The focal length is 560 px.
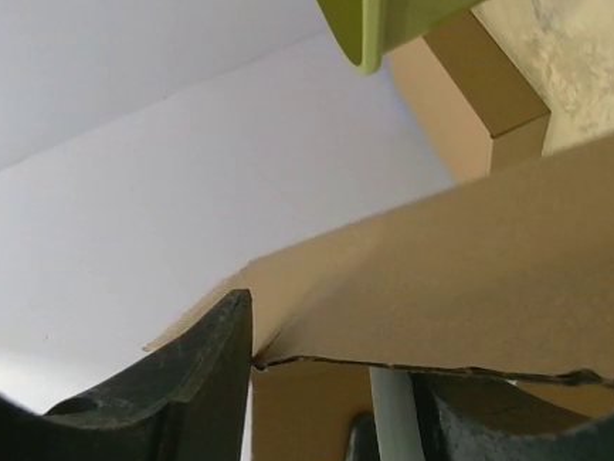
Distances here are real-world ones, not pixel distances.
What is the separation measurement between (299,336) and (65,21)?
2.152 feet

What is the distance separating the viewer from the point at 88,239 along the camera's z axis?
0.885m

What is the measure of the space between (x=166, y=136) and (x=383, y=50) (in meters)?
0.587

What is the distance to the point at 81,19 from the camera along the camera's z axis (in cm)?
66.4

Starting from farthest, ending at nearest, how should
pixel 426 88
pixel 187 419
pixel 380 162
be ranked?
pixel 380 162
pixel 426 88
pixel 187 419

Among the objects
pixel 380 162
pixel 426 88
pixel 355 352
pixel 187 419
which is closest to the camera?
pixel 187 419

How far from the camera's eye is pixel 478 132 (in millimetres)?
549

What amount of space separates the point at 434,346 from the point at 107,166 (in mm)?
880

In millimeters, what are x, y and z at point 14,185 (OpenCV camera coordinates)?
(-477, -74, 913)

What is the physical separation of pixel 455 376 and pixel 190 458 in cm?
4.4

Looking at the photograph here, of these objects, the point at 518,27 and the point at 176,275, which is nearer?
the point at 518,27

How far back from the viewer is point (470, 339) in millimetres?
94

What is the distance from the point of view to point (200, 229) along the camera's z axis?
86.4 cm

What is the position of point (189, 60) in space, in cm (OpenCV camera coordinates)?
(-17.5, -25.3, 83.2)

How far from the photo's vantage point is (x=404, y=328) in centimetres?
10.8

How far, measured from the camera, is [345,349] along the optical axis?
112 mm

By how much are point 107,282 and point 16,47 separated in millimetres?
364

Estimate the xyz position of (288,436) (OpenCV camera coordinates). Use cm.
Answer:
(-0.9, 10.6, 28.6)

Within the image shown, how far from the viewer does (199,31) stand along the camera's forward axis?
2.551 feet

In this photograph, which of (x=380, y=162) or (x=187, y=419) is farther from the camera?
(x=380, y=162)

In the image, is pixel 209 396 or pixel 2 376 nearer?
pixel 209 396

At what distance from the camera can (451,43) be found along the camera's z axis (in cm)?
57.8

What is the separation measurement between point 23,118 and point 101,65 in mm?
150
